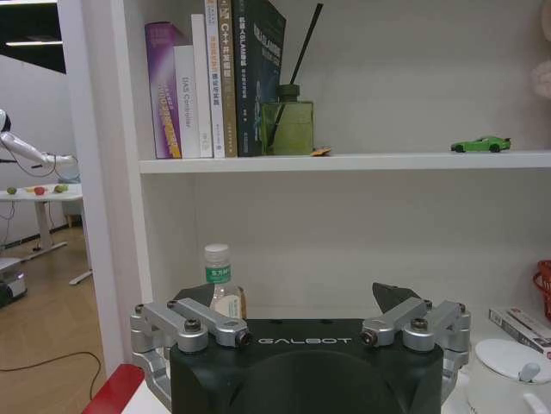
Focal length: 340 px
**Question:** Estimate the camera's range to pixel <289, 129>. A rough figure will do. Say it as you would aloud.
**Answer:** Five hundred seventy-three millimetres.

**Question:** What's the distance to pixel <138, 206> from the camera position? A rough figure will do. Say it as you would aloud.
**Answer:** Four hundred ninety-nine millimetres.

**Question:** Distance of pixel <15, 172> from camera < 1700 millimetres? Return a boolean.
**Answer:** False

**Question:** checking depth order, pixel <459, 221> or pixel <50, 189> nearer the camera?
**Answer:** Pixel <459, 221>.

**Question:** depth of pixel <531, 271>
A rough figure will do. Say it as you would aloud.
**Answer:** Seven hundred fourteen millimetres.

